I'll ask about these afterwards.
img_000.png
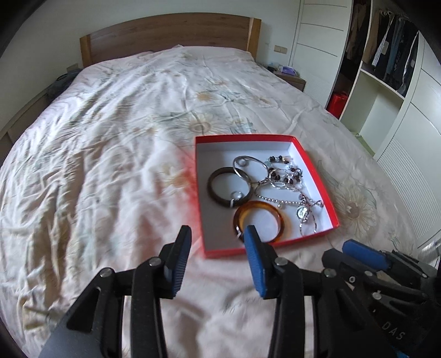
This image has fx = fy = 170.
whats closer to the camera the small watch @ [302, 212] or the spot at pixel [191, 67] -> small watch @ [302, 212]
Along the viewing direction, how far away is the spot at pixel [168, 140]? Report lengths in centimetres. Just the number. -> 32.4
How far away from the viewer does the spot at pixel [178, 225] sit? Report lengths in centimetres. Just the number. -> 23.2
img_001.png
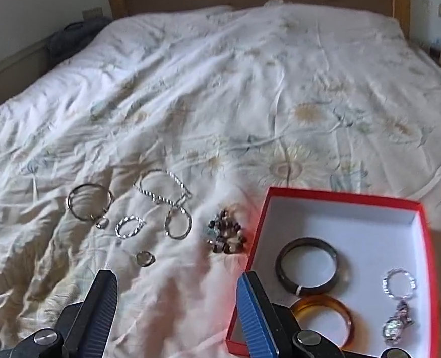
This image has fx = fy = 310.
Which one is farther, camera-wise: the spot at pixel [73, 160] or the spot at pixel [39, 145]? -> spot at pixel [39, 145]
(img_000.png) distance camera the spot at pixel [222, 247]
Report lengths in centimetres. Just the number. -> 21.4
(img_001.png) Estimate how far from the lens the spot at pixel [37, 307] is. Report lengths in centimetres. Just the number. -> 30.4
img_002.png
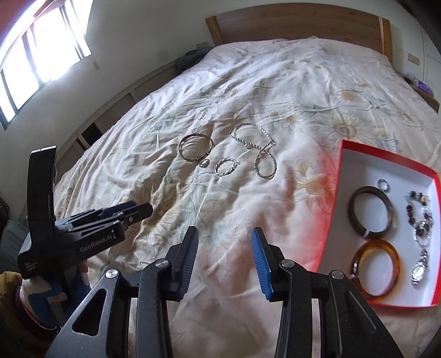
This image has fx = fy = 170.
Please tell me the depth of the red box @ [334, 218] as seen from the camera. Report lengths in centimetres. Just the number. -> 17.7
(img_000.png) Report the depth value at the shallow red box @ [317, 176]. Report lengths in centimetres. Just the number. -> 25.8
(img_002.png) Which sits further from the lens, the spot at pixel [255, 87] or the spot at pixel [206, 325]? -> spot at pixel [255, 87]
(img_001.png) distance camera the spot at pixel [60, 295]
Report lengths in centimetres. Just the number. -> 32.1
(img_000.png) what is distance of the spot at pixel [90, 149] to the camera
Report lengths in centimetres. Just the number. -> 29.4
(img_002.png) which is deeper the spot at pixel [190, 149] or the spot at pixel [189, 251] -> spot at pixel [190, 149]
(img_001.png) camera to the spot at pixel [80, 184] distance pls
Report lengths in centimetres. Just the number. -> 46.3
